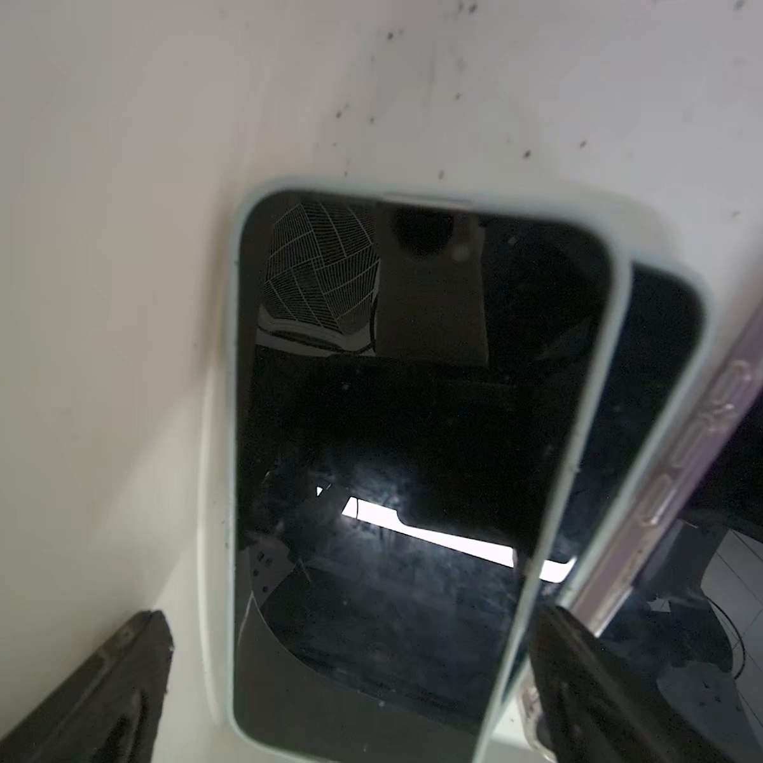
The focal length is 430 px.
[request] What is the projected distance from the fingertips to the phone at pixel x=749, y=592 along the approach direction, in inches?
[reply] 0.4 in
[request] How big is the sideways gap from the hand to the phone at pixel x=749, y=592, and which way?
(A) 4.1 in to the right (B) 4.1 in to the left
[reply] A
